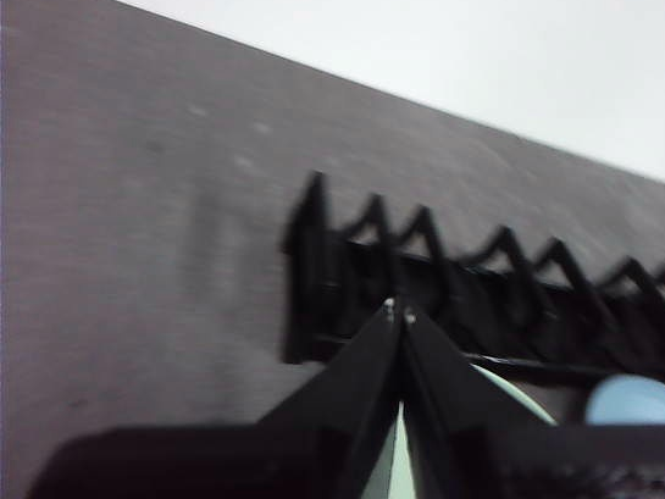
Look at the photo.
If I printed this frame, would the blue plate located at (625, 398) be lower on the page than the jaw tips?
yes
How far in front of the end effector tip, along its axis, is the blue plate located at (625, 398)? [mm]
267 millimeters
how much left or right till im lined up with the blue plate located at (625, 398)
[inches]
7 inches to the right
